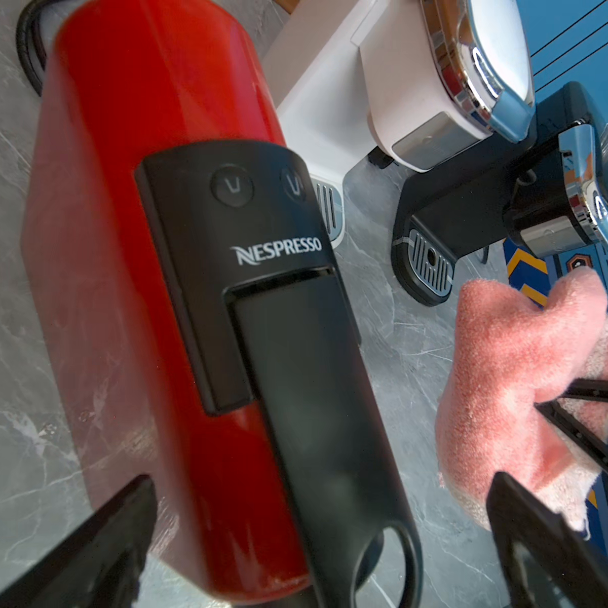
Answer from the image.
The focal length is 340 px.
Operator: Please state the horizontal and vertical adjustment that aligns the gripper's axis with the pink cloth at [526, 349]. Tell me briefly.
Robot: Go 112 millimetres to the right and 21 millimetres down.
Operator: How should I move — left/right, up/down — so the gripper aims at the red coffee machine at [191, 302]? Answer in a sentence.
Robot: The move is 37 millimetres to the left and 44 millimetres up.
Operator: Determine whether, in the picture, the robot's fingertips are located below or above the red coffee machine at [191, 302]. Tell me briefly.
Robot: The robot's fingertips appear below the red coffee machine at [191, 302] in the picture.
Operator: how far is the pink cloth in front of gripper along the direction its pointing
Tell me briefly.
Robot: The pink cloth is 95 millimetres ahead.
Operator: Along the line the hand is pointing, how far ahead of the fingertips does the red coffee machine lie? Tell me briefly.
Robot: About 22 millimetres along the axis.
